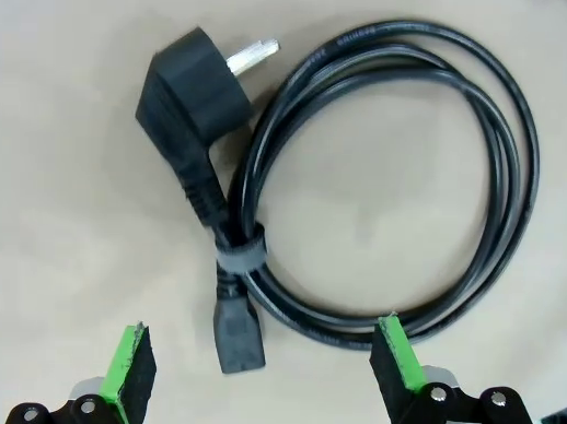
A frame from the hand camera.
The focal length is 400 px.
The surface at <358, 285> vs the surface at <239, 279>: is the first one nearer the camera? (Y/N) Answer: N
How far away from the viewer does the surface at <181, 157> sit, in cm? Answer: 13.0cm
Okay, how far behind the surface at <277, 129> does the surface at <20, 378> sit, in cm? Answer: 3.3cm
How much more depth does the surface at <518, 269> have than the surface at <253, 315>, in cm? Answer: 4.0cm
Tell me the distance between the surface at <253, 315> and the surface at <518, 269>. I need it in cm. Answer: 16.5cm
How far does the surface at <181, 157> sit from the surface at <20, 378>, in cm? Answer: 17.6cm
